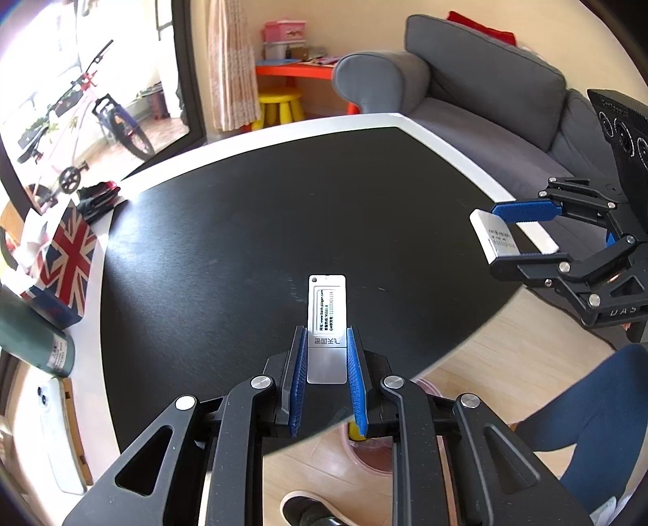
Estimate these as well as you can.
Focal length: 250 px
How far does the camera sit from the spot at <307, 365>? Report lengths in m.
0.111m

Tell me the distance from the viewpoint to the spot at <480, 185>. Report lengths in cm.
39.5cm

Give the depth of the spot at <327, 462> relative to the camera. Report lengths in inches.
19.3in

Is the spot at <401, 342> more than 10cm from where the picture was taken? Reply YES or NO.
YES

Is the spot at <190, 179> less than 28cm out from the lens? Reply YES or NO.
NO

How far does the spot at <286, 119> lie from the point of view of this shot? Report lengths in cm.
120.5cm

